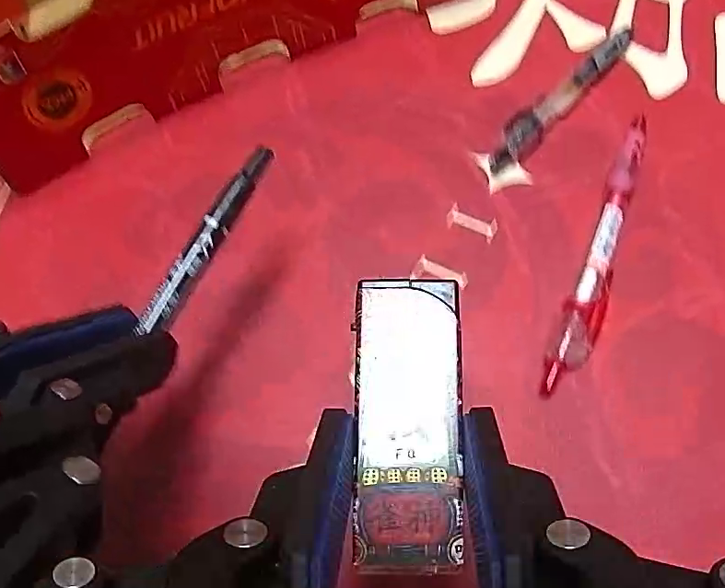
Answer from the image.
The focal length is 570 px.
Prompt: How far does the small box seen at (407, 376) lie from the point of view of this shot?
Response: 12.3 centimetres

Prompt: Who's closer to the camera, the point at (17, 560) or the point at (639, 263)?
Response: the point at (17, 560)

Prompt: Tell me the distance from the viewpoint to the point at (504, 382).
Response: 18.3 centimetres

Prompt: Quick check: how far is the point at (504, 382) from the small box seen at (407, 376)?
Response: 7.2 centimetres

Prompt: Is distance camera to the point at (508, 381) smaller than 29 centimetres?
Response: yes

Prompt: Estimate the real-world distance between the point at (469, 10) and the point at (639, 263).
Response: 18.2 centimetres

